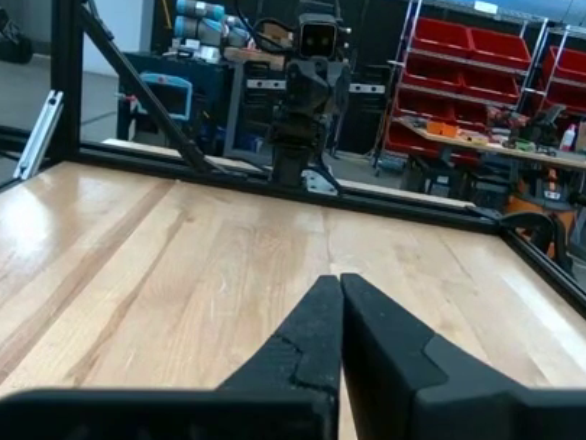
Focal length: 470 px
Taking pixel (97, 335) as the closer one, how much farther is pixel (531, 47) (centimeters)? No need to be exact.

Around 350cm.

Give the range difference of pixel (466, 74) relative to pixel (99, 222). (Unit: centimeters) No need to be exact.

Around 320cm.

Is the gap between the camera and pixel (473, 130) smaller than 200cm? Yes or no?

No.

